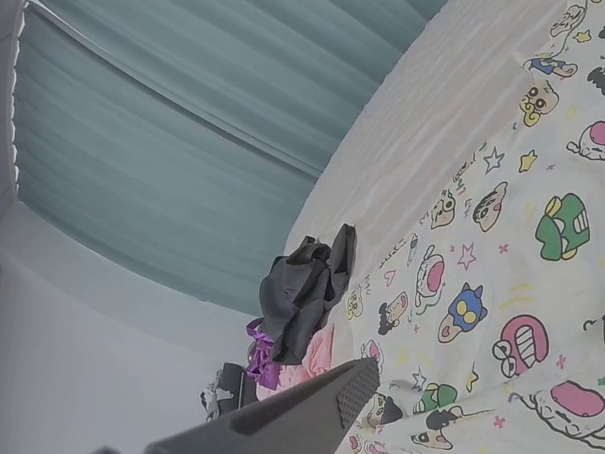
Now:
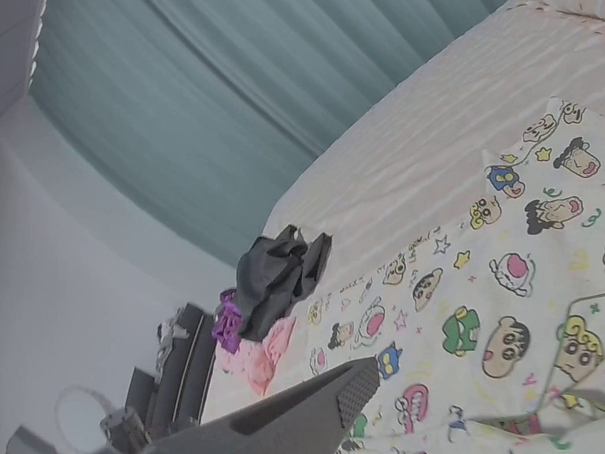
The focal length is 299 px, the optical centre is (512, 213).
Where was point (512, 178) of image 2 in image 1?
[558, 64]
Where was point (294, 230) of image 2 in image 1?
[311, 240]
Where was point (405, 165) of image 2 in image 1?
[419, 124]
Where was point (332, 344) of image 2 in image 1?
[383, 329]
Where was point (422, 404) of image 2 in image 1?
[535, 338]
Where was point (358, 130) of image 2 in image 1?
[355, 133]
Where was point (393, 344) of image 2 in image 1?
[466, 287]
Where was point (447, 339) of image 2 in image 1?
[545, 246]
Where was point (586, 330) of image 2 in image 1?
out of view
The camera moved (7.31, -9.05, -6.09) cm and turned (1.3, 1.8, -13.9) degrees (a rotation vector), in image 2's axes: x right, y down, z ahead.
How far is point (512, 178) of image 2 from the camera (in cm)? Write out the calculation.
In image 1: (558, 64)
Lens distortion: too large to triangulate
Depth by eye ≈ 35.5 cm
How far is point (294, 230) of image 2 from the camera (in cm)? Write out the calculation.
In image 1: (311, 240)
Lens distortion: too large to triangulate
Depth by eye ≈ 74.2 cm
